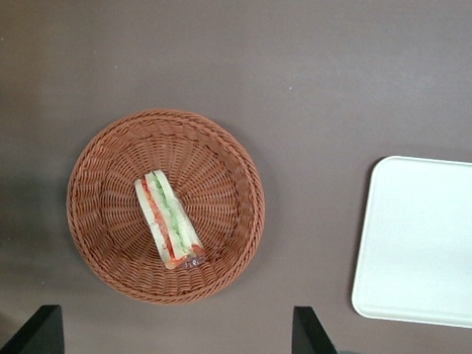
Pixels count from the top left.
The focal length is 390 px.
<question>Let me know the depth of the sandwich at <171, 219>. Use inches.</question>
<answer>21.1 in</answer>
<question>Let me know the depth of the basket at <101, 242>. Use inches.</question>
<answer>24.2 in</answer>
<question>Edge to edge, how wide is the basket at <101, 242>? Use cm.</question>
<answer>29.0 cm</answer>
